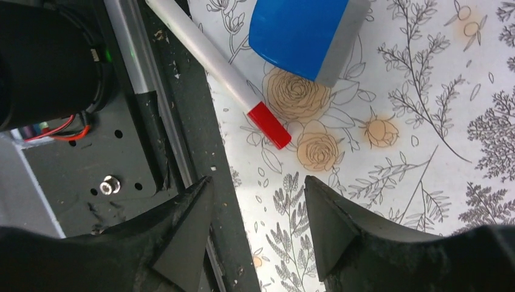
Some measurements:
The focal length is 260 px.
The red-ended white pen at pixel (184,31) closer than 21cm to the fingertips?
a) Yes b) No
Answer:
a) Yes
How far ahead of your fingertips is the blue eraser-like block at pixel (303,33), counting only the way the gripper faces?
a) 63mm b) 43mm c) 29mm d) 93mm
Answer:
b) 43mm
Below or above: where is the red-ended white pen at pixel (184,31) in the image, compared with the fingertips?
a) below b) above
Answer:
b) above
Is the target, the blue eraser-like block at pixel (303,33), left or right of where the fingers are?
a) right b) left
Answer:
a) right
